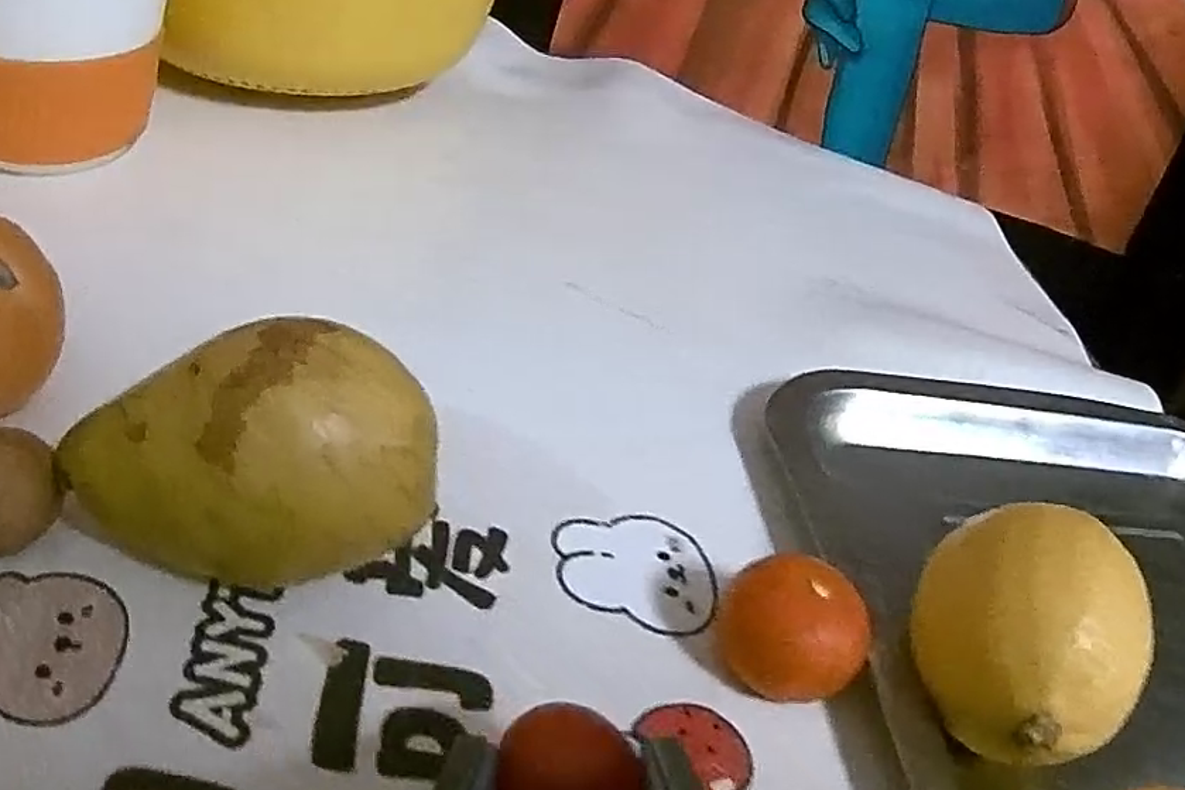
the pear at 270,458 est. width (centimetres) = 4.8
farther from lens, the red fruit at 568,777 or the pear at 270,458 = pear
